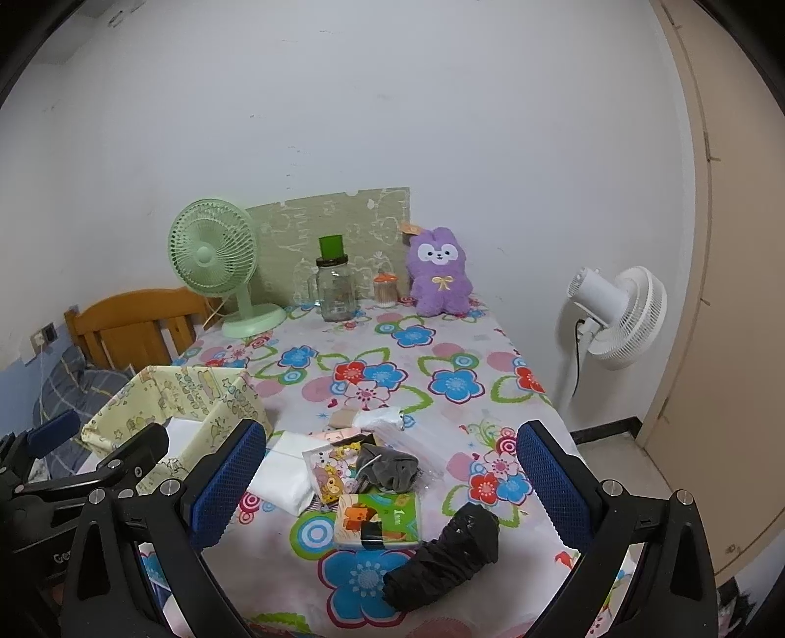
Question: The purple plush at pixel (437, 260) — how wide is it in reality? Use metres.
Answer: 0.123

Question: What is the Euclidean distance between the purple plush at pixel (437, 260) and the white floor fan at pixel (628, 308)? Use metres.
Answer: 0.495

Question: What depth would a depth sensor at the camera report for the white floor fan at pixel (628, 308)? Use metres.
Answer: 0.569

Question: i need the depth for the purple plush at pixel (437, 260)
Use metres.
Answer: 0.649

